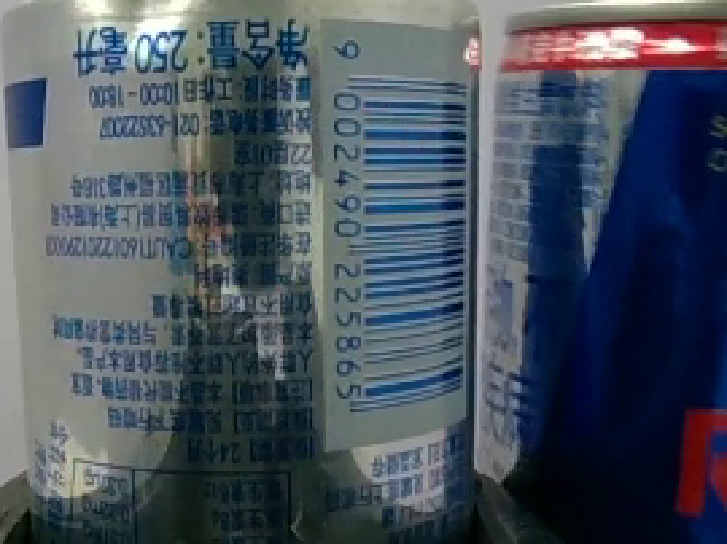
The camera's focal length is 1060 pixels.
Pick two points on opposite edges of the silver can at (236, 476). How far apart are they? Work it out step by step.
Actual size ~ 4.8 cm
Endpoints: (30, 476), (469, 476)
Size in the image = 469 - 30 = 439 px
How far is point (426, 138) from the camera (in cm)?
10.6
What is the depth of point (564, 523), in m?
0.15
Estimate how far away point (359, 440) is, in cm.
10.5
